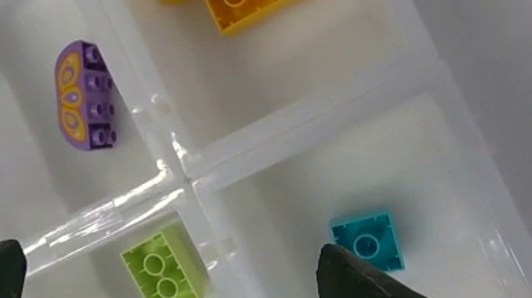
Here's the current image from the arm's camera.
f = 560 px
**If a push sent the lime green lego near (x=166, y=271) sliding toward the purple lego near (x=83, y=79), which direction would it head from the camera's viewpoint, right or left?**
Left.

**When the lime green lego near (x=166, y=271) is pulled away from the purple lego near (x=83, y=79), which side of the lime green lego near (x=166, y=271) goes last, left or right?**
Left.

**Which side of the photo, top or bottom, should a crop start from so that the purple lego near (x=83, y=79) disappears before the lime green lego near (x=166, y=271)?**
Top.

